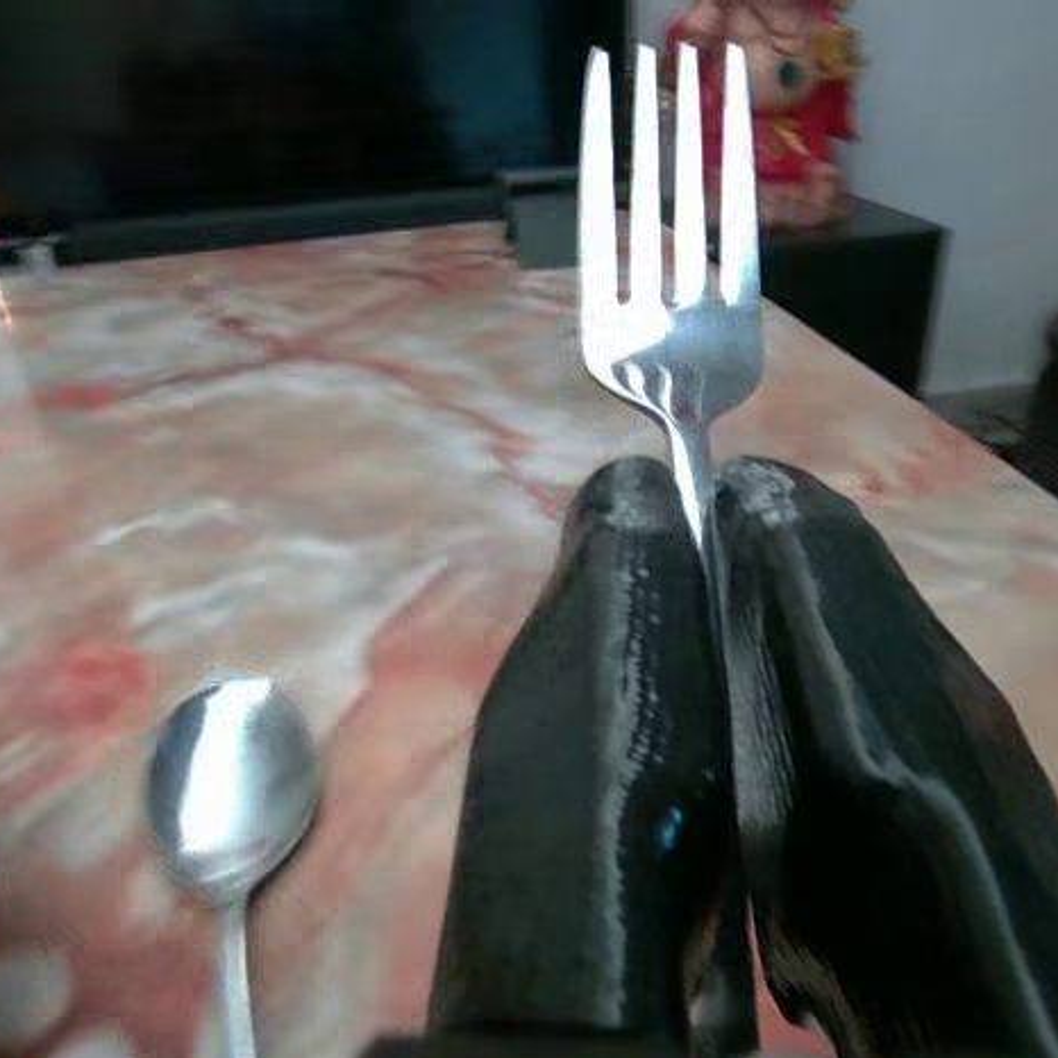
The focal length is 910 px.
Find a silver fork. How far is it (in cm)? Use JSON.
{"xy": [679, 357], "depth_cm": 11.4}
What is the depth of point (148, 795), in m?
0.223
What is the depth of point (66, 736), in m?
0.264
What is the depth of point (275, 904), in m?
0.208
